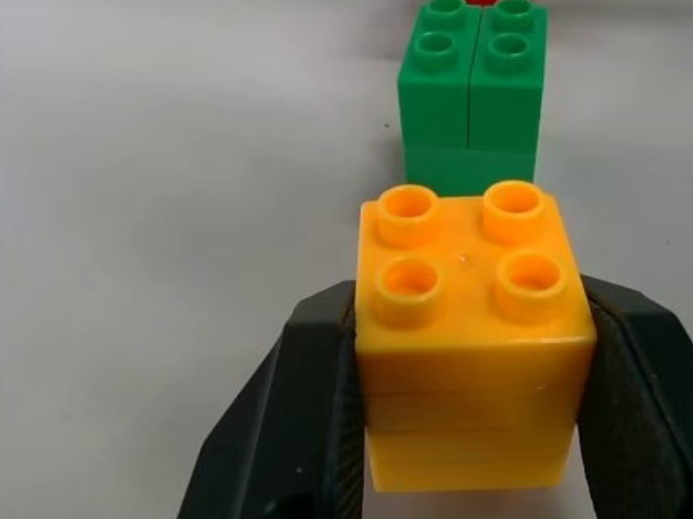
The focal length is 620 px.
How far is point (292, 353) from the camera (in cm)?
7.1
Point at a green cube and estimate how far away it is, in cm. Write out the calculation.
Pixel: (433, 76)
Opposite edges: (403, 67), (470, 74)
Apparent size = sqrt((470 - 403)^2 + (74 - 67)^2) = 67 px
Physical size: about 1.5 cm
Depth = focal length * physical size / apparent size = 620 * 1.5 / 67 = 13.9 cm
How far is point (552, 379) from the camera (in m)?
0.083
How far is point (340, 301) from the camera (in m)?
0.084
